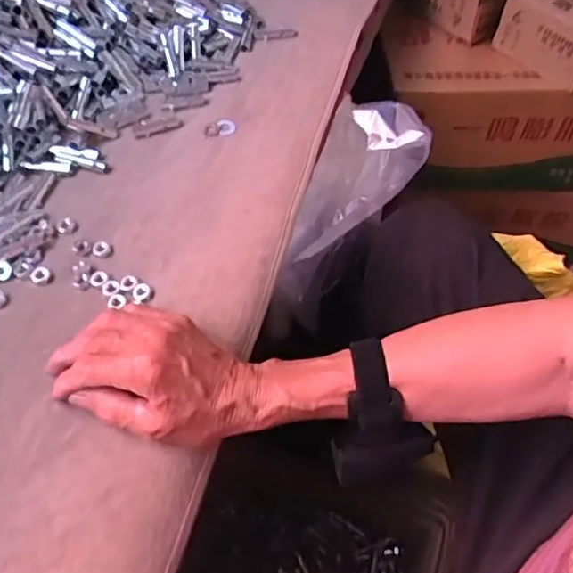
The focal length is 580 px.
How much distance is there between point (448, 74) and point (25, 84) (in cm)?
48.9

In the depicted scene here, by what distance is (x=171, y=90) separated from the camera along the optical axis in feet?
1.82

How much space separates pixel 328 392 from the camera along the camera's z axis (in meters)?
0.38

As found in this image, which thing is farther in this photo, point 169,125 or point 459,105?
point 459,105

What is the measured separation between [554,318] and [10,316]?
0.38 metres

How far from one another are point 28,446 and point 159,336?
0.11 metres

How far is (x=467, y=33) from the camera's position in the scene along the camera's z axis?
0.73 m

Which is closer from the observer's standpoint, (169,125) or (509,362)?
(509,362)

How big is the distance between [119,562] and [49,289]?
20.7cm

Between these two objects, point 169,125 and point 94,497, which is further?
point 169,125

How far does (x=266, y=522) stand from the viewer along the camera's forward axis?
72.1cm

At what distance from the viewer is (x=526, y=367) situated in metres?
0.35

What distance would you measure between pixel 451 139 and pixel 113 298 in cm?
50.7

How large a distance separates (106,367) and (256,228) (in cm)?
16.7

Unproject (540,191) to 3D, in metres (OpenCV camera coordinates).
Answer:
(0.368, -0.138, 0.818)

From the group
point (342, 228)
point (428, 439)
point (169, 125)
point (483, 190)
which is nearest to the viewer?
point (428, 439)

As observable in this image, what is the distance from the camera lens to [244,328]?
0.45 metres

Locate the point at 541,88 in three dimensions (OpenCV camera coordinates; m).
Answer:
(0.314, -0.244, 0.691)

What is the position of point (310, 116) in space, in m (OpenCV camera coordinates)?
(0.023, -0.165, 0.554)

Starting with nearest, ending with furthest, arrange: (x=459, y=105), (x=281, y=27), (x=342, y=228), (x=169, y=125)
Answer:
1. (x=342, y=228)
2. (x=169, y=125)
3. (x=281, y=27)
4. (x=459, y=105)

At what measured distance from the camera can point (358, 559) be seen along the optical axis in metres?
0.70

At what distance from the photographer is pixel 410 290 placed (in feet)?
1.66

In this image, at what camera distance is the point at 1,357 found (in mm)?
415
